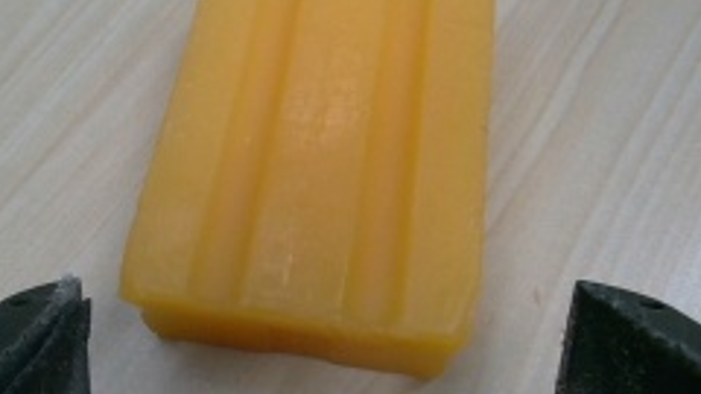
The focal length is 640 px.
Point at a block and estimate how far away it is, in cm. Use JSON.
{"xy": [322, 147], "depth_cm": 13.6}
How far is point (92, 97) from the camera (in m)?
0.184
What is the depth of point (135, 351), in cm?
15.4
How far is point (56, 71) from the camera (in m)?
0.189
